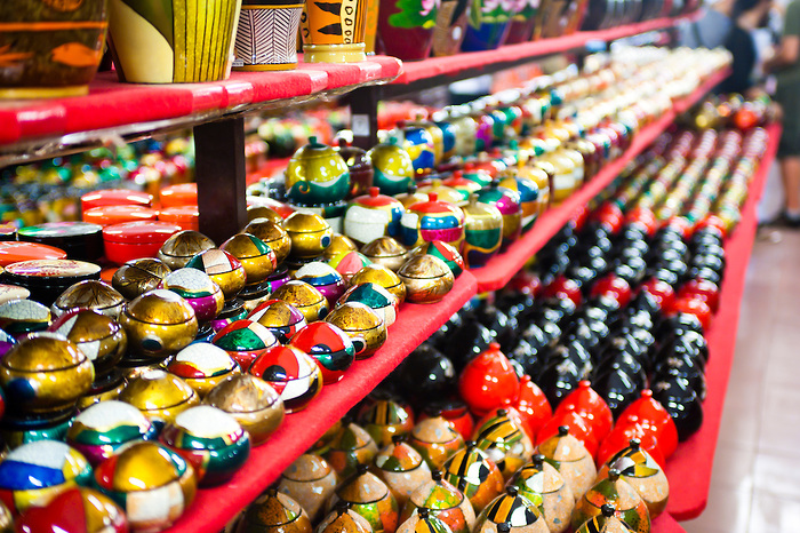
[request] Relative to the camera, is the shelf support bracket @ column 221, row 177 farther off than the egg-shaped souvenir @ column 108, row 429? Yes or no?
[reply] Yes
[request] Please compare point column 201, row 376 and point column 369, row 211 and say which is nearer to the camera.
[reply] Point column 201, row 376
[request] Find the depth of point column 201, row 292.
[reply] About 109.3cm
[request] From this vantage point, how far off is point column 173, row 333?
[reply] About 104.0cm
